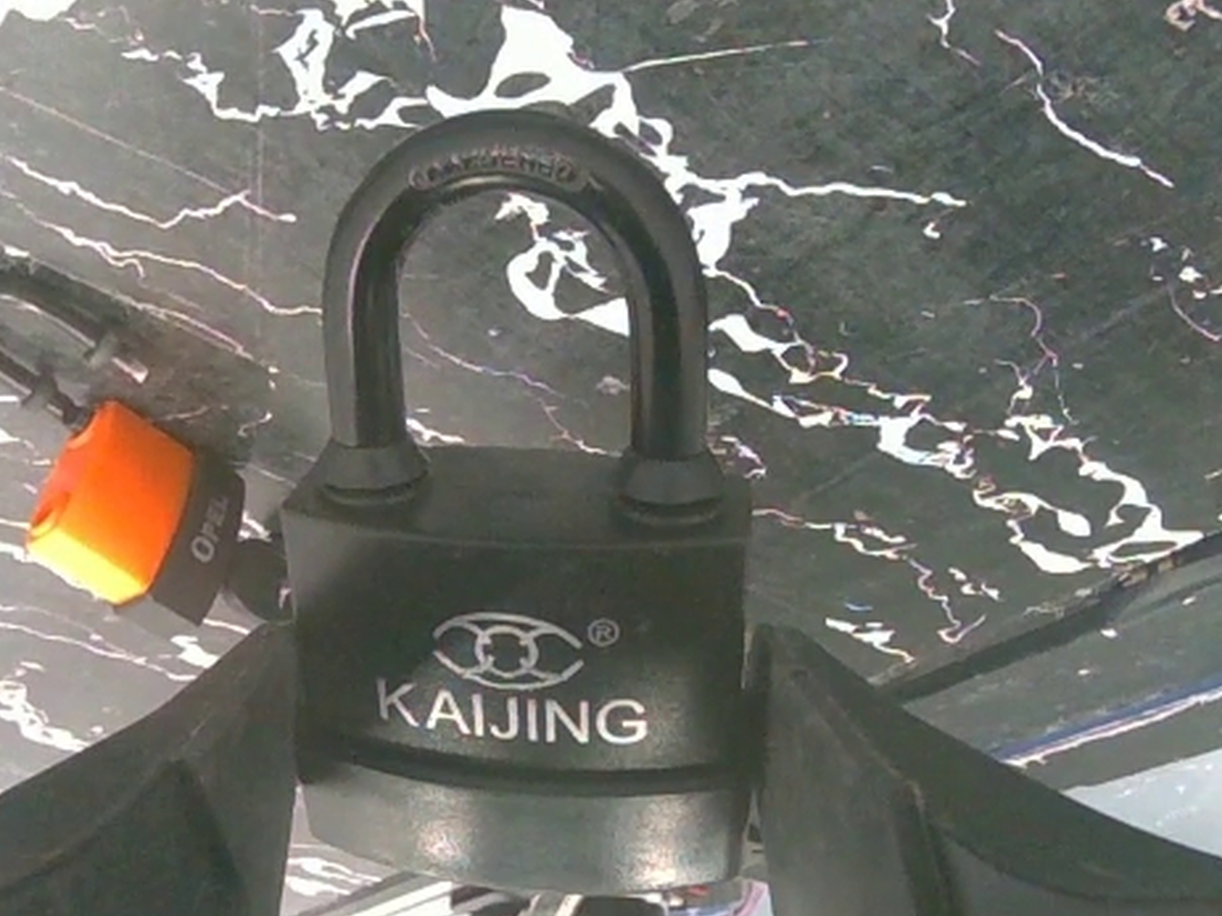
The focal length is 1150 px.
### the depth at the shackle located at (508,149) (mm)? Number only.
114

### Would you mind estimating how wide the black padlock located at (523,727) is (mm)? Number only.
54

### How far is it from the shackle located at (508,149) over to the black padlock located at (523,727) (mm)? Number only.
63

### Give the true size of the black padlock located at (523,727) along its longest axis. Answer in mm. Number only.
88

